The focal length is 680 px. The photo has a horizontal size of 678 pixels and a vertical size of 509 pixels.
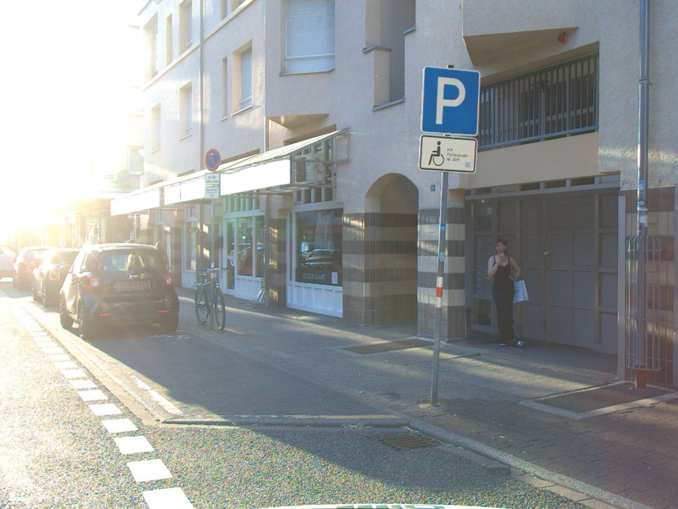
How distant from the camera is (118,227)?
41.0 metres

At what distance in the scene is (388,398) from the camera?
7.24m

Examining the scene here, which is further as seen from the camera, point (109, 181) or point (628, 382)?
point (109, 181)

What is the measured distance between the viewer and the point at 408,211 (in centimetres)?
1353

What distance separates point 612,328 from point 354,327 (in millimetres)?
4803

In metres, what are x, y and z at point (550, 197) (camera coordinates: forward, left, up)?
(10.59, -3.30, 0.84)

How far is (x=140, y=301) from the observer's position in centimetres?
1195

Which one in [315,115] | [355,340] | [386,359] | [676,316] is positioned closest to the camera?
[676,316]

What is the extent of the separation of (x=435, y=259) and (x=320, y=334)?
98.8 inches

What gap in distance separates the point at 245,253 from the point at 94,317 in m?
7.80

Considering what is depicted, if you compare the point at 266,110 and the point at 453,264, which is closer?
the point at 453,264

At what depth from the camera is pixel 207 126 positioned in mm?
20872

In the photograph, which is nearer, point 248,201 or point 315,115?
point 315,115

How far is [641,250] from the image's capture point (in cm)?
741

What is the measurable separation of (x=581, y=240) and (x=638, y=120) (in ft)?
9.26

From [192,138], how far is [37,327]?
987 centimetres

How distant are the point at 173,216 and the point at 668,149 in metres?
19.5

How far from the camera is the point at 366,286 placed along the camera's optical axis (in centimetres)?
1276

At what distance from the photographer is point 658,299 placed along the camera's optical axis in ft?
23.9

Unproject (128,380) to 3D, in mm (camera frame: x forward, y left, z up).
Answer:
(8468, 2581, -1472)

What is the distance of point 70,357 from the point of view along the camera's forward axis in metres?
10.1

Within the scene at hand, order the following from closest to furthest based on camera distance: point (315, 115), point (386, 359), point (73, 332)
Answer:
point (386, 359), point (73, 332), point (315, 115)

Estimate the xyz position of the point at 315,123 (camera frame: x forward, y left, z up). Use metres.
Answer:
(14.46, 0.50, 2.64)
